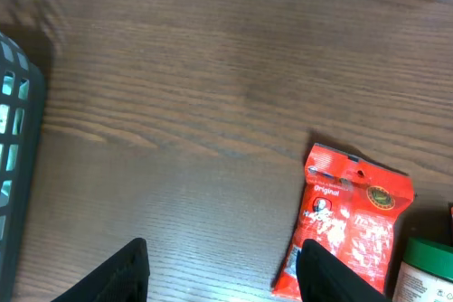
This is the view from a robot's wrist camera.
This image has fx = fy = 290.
Operator: Going sideways, which direction moves the gripper away from the thin red crinkly packet at pixel [357, 196]: right or left?
Robot: left
Operator: Moving forward 4 inches, would the gripper's fingertips go farther than the thin red crinkly packet at pixel [357, 196]?
Robot: no
